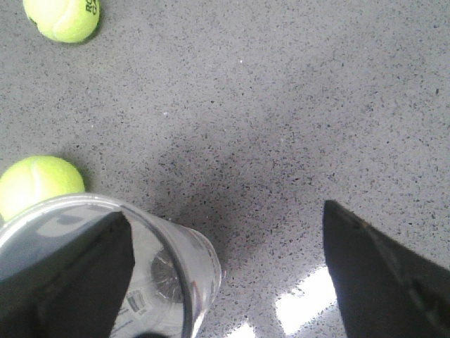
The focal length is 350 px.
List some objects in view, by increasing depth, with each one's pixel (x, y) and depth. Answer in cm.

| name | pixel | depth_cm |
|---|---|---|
| yellow tennis ball | [30, 181] | 26.3 |
| yellow tennis ball | [71, 21] | 31.5 |

